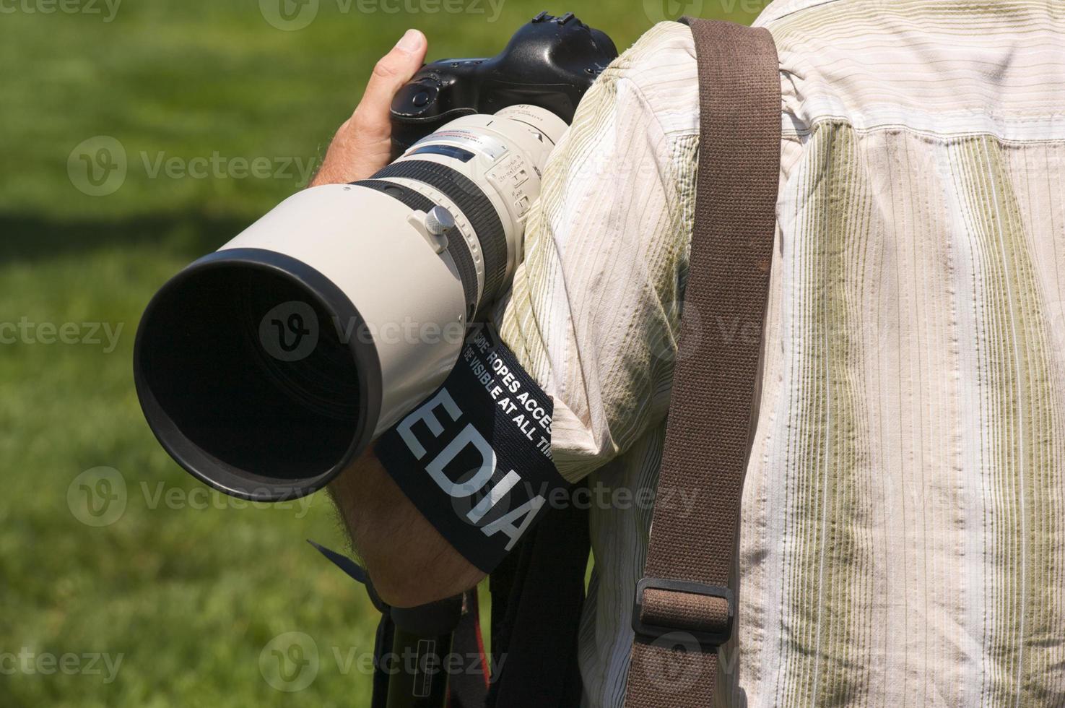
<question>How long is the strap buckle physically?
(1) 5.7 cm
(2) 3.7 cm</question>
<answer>(1) 5.7 cm</answer>
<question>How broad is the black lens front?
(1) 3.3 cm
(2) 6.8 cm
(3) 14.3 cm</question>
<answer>(3) 14.3 cm</answer>
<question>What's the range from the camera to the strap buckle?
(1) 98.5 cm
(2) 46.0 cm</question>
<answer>(1) 98.5 cm</answer>
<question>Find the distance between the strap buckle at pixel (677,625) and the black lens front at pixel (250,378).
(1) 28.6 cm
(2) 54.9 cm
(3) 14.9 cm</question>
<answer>(1) 28.6 cm</answer>
